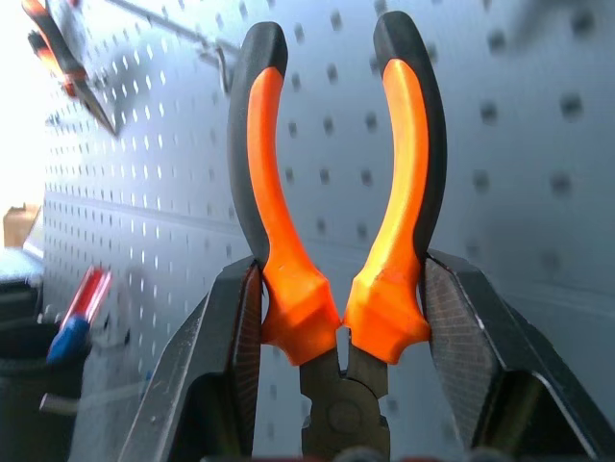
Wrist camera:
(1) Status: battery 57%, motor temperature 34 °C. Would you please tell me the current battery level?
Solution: 57%
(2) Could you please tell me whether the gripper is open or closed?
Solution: Closed around the pliers
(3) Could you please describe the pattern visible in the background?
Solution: It has evenly spaced rows of small dark holes.
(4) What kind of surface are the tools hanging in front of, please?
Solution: A grey pegboard wall
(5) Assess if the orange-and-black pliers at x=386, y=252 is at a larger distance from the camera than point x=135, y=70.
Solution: no
